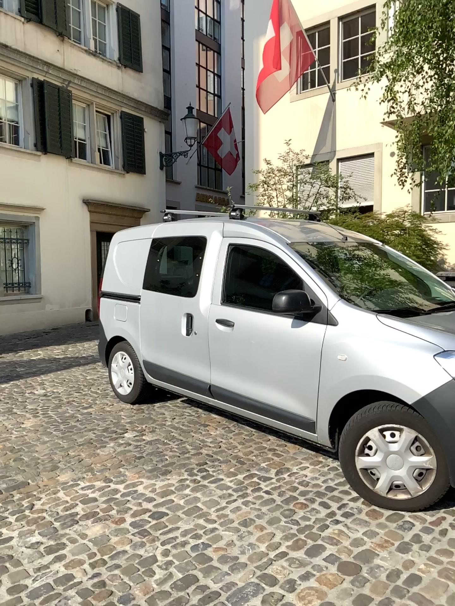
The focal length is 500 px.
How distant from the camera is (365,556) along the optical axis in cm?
237

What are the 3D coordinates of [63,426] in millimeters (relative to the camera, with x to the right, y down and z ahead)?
(-1369, 1040, 4191)

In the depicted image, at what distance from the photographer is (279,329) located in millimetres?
3312

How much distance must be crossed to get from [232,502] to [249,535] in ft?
1.14

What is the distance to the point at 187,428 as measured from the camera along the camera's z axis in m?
4.11

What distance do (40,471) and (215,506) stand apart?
1.27 meters

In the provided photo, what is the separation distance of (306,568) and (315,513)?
484 mm

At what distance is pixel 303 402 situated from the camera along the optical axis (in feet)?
10.5

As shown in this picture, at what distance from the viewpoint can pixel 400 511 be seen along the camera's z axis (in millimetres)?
2770

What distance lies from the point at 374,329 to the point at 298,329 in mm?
509

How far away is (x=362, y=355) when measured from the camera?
284 cm

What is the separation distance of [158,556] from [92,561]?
312mm

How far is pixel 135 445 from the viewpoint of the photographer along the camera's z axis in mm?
3771

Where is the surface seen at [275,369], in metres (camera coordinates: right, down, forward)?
(0.31, 0.45, 3.35)

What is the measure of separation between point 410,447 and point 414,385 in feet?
1.25

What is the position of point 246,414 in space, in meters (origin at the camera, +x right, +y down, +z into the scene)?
(0.14, 0.91, 4.05)

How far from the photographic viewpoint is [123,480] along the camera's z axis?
3.19 metres

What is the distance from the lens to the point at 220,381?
12.4 feet
